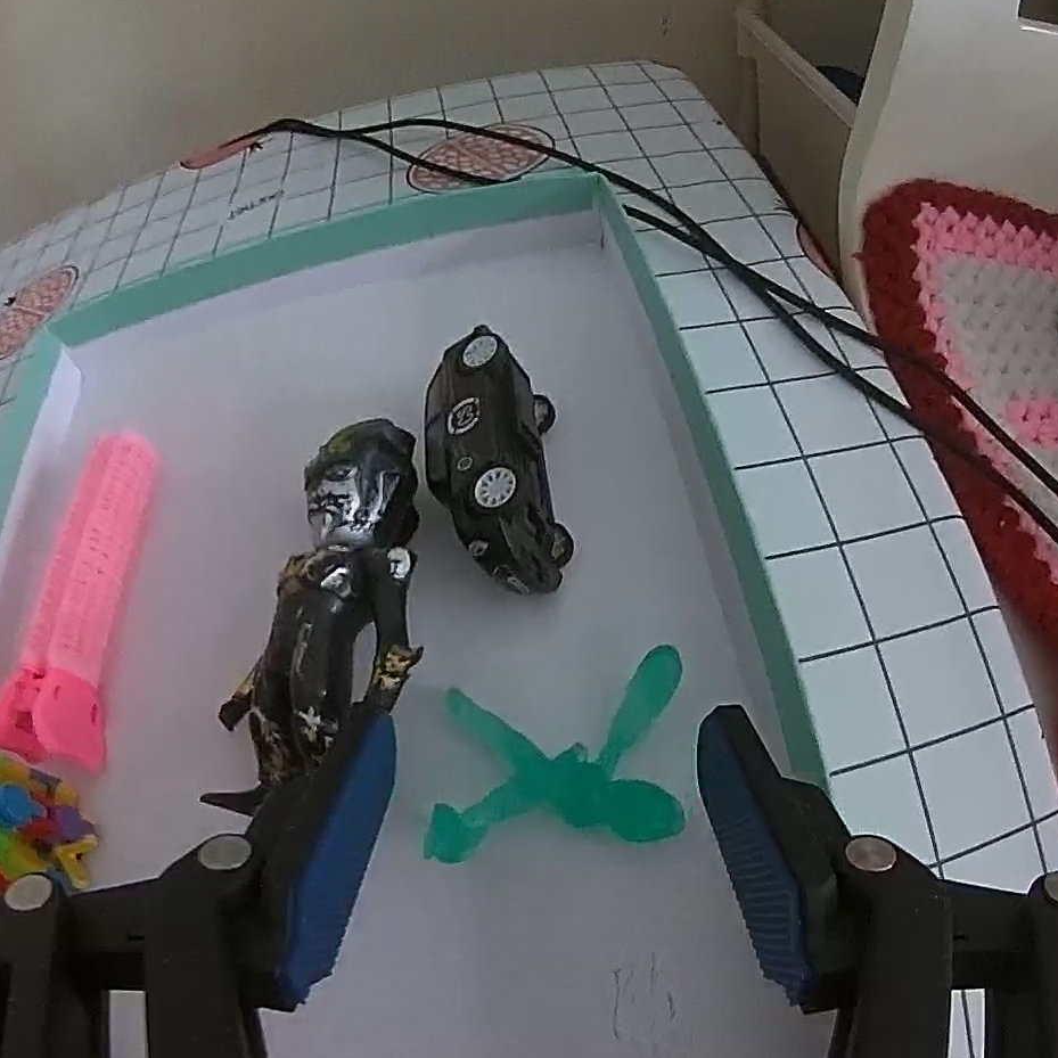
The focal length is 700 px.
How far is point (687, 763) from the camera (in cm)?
15.0
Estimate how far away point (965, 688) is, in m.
0.151
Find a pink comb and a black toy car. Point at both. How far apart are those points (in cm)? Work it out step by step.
Pink comb: at (49, 710), depth ≈ 14.5 cm
Black toy car: at (485, 417), depth ≈ 16.6 cm
Difference in the image plane ≈ 13.6 cm
Depth difference = 16.6 - 14.5 = 2.1 cm
Total distance = sqrt(difference in the image plane^2 + depth difference^2) = sqrt(13.6^2 + 2.1^2) = 13.8 cm
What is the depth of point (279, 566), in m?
0.188
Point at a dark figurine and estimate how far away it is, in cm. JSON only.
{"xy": [353, 576], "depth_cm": 15.1}
